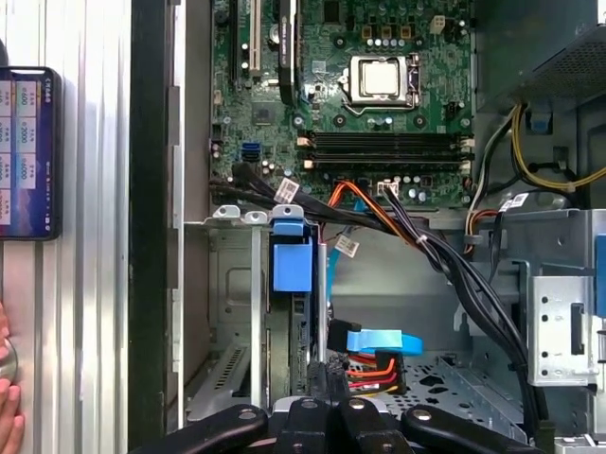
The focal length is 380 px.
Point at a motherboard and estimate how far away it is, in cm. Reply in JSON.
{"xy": [333, 90], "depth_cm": 35.0}
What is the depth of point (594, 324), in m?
0.204
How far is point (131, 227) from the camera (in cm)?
19.1
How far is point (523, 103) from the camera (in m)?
0.338
